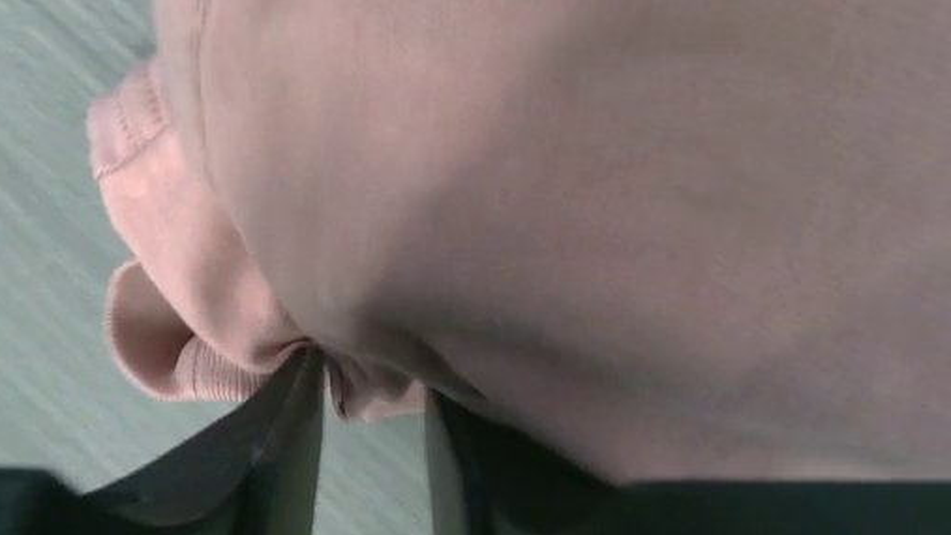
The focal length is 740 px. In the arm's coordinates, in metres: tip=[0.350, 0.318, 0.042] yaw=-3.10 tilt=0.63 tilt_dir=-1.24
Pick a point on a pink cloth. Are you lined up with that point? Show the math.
Pink cloth: pixel (582, 130)
Where the gripper would land if lowered straight down: (391, 331)
Offset right in the picture ≈ 0.036 m
Offset up in the picture ≈ 0.051 m
Picture right, in the arm's axes = (cos(yaw), sin(yaw)) = (cos(-3.10), sin(-3.10)) = (-0.999, -0.042)
Picture up, in the arm's axes = (-sin(yaw), cos(yaw)) = (0.042, -0.999)
Move = offset right × picture right + offset up × picture up = 0.036 × (-0.999, -0.042) + 0.051 × (0.042, -0.999) = (-0.034, -0.052) m
Target = tip + move = (0.350, 0.318) + (-0.034, -0.052) = (0.316, 0.266) m
Length of the move = √((-0.034)² + (-0.052)²) = 0.062 m
Lined up (within 0.02 m)? 0.062 ≥ 0.02, so no
